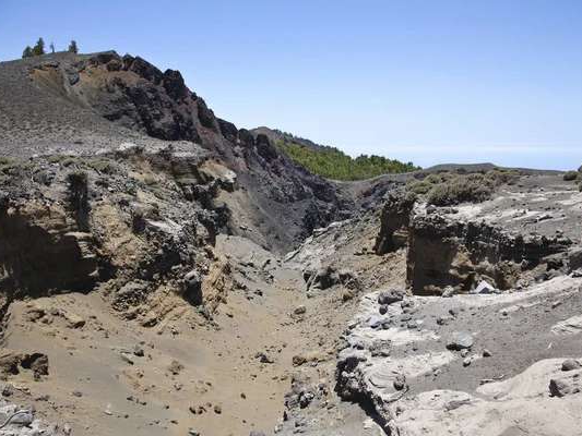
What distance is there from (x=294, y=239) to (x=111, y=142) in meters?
20.8

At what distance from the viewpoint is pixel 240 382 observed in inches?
551

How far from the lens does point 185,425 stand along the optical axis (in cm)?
1080

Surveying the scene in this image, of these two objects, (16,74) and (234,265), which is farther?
(16,74)

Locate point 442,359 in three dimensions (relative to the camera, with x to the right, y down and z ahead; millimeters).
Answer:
(2281, 2125, 7912)

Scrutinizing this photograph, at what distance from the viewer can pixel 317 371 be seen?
40.4 feet

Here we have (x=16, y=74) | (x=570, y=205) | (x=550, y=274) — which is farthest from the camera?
(x=16, y=74)

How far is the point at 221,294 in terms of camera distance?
19844 mm

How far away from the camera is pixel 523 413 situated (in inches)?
221

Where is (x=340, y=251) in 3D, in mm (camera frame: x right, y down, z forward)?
(2924, 1981, 31390)

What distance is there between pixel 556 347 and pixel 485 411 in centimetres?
173

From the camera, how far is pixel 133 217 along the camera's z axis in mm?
16479

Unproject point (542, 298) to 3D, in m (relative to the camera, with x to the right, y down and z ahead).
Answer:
(4.27, 1.37, 8.94)

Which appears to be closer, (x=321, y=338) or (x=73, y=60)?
(x=321, y=338)

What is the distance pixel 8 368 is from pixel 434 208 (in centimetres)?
1329

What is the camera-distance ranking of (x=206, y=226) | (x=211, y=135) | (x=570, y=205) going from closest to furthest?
(x=570, y=205) → (x=206, y=226) → (x=211, y=135)

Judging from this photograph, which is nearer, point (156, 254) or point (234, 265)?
point (156, 254)

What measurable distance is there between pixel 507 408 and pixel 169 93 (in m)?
50.9

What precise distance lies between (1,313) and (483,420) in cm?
959

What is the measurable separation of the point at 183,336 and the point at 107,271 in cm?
292

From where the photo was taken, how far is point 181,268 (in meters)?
17.4

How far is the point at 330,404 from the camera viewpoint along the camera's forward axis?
9.09 meters

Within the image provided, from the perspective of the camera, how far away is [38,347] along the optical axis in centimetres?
1098
